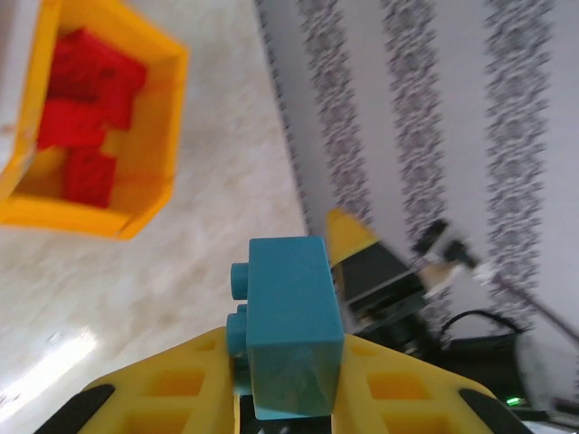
- the teal-blue lego estimated length: 4.4cm
- width across the teal-blue lego: 2.0cm
